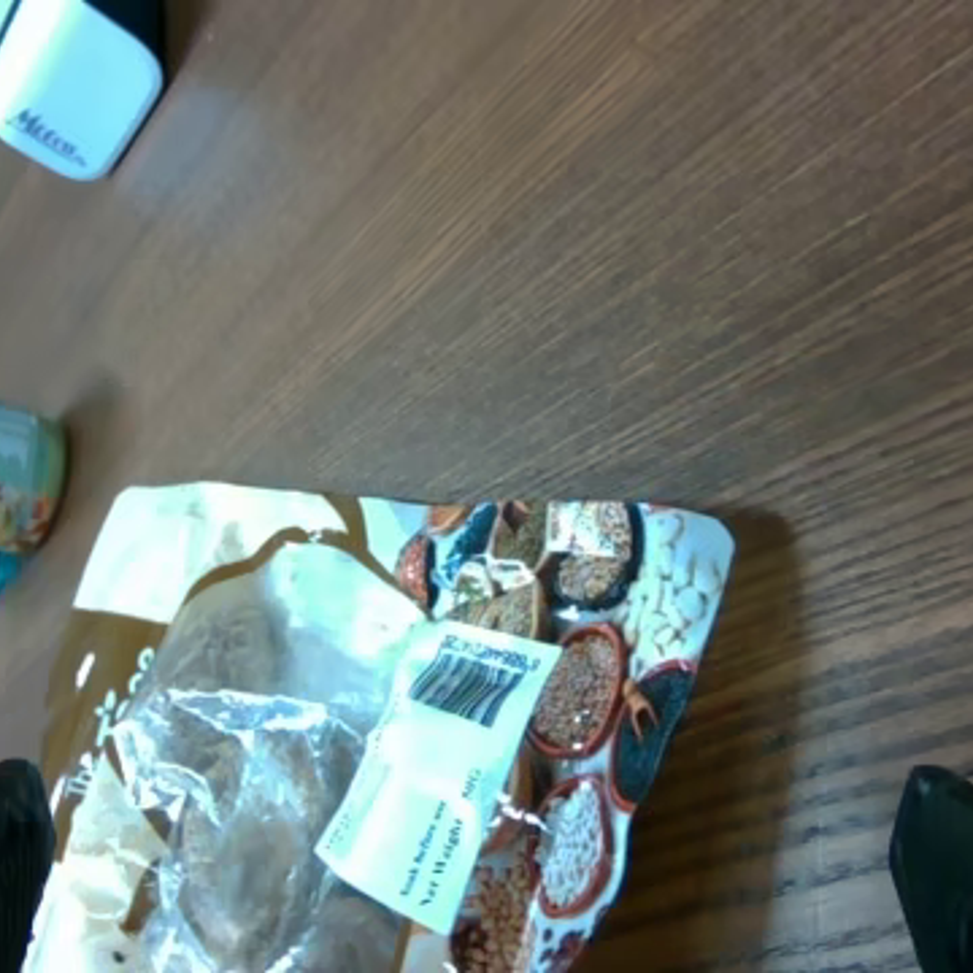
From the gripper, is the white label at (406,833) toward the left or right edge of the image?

Left

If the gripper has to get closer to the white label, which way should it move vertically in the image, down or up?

Down

